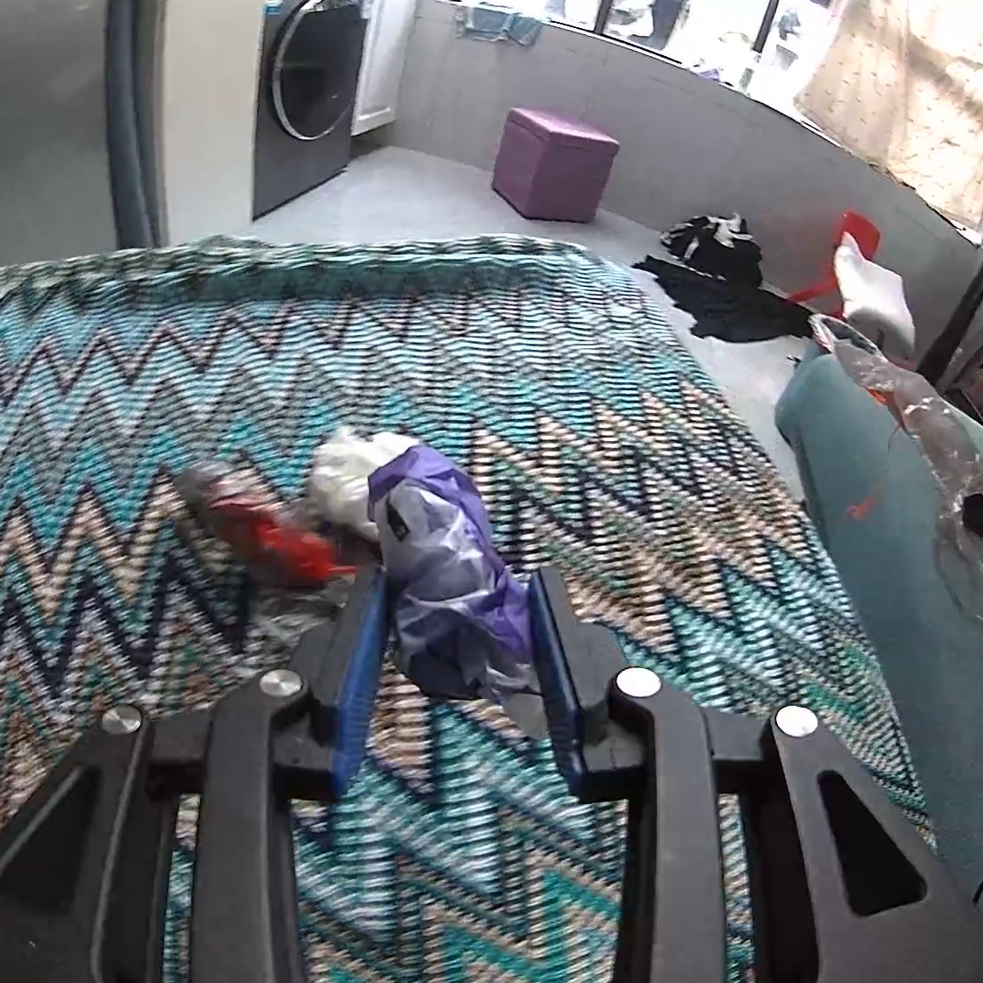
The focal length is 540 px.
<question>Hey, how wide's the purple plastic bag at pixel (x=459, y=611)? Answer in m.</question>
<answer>0.024 m</answer>
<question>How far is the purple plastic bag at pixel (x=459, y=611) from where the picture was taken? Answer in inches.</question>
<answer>4.2 in</answer>
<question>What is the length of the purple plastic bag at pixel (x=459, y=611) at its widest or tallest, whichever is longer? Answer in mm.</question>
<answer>61 mm</answer>
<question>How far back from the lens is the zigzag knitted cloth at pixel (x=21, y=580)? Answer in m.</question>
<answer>0.181 m</answer>
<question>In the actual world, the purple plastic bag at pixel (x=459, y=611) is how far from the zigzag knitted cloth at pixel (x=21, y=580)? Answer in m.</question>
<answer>0.216 m</answer>
